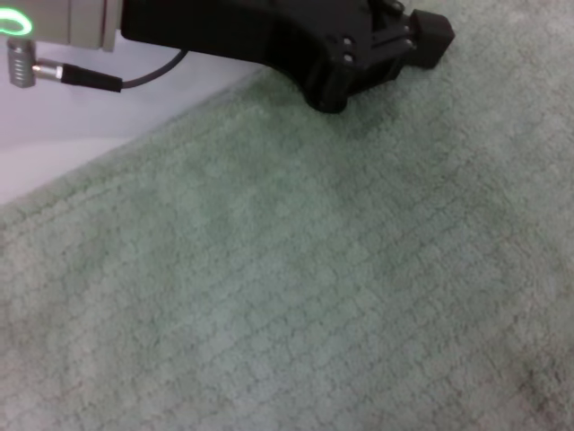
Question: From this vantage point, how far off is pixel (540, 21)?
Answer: 0.265 meters

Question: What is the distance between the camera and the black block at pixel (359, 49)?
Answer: 0.219 meters

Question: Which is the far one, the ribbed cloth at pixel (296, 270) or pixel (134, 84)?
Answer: pixel (134, 84)

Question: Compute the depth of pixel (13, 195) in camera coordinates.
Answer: 0.257 meters

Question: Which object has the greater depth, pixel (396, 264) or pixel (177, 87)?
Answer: pixel (177, 87)

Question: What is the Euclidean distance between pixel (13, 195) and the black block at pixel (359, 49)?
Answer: 0.172 meters

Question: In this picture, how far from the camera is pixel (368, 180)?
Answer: 0.240 meters

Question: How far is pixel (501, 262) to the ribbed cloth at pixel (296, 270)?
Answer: 0.084 meters

